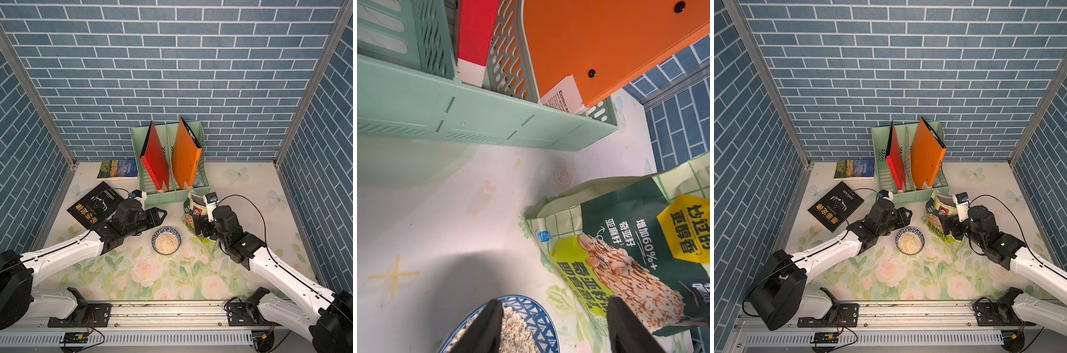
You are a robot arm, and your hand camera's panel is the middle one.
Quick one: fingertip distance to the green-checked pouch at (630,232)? 11.0 cm
